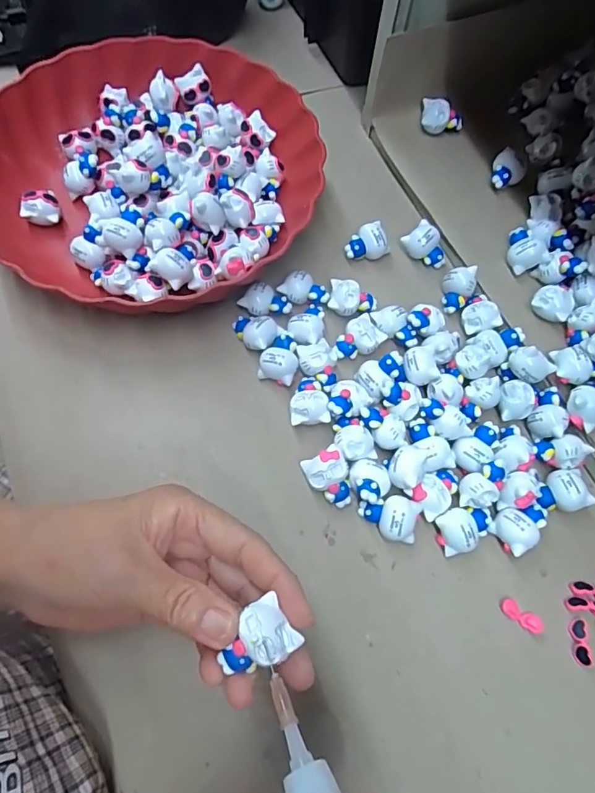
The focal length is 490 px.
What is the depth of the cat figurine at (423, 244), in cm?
36.8
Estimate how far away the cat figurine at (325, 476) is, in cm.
30.0
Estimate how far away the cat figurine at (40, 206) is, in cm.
35.9
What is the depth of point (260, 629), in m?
0.200
